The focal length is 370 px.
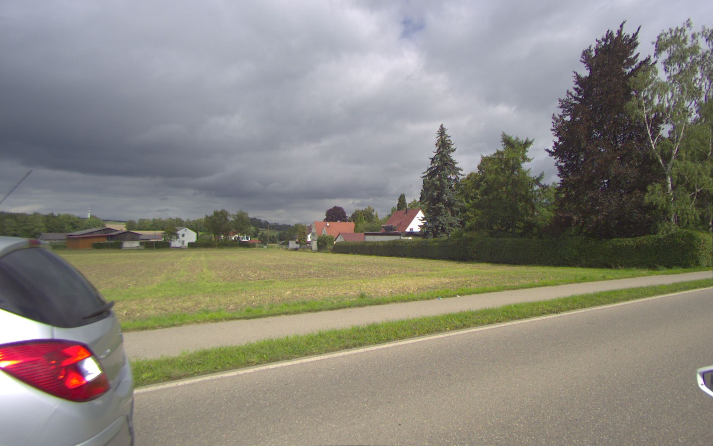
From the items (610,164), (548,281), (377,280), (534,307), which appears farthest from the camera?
(610,164)

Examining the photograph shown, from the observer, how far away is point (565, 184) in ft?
110

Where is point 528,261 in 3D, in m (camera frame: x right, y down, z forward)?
(17.17, 3.45, 37.09)

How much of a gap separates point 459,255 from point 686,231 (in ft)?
80.0

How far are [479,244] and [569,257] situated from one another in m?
11.7

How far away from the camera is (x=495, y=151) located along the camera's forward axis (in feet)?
154

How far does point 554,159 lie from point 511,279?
1056 inches

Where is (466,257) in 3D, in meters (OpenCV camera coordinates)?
(13.40, 3.82, 45.79)

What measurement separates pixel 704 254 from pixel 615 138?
1226cm

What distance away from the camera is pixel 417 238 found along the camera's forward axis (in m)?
56.9

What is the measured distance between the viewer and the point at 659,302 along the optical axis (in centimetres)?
805

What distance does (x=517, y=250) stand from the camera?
3850 cm

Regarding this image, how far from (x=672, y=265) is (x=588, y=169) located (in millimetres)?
12093

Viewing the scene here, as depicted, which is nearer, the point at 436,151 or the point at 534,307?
the point at 534,307

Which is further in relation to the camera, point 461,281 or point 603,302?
point 461,281

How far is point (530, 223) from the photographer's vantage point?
47.1 metres

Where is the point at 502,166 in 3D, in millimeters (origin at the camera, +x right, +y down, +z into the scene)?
(18594, -7366, 47401)

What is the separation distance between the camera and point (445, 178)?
65826 mm

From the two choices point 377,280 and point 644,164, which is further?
point 644,164

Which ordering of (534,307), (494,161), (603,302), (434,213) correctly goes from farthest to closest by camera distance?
(434,213)
(494,161)
(603,302)
(534,307)

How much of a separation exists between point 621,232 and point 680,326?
2997 cm

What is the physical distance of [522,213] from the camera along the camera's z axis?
4765cm

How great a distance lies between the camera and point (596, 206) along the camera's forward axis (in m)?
30.3
